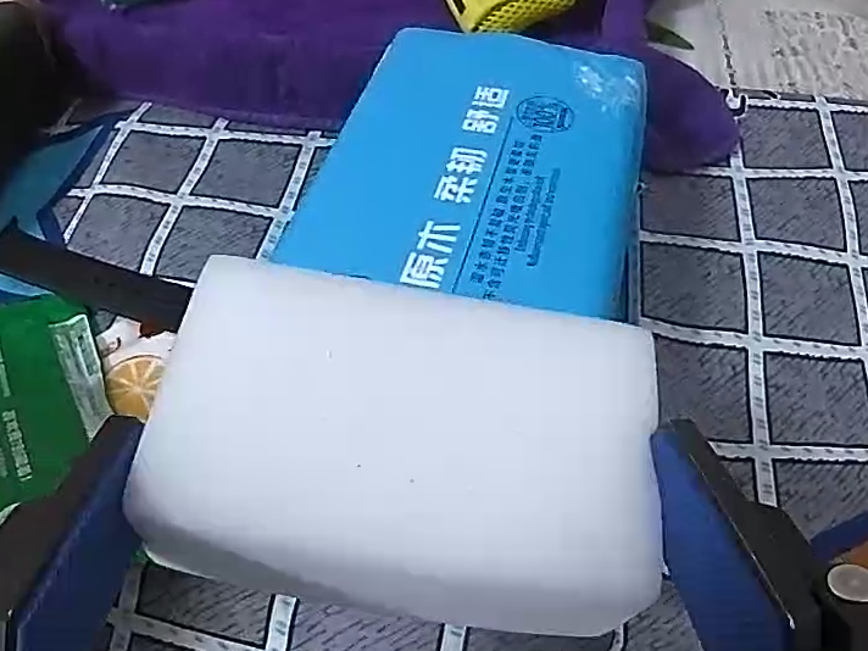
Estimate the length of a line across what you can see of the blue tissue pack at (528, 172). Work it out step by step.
Actual size ≈ 8.6 cm
Edge pixels: (336, 140), (636, 190)
Apparent size = √((636 − 336)² + (190 − 140)²) = 304 px
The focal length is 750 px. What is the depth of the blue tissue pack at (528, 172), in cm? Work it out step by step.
Distance = focal length × actual size ÷ apparent size = 750 × 8.6 ÷ 304 = 21.2 cm
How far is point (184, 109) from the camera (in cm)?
32.1
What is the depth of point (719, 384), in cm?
21.0
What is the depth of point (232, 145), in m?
0.30
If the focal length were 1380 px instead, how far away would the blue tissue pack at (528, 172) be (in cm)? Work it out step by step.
Distance = focal length × actual size ÷ apparent size = 1380 × 8.6 ÷ 304 = 39.0 cm
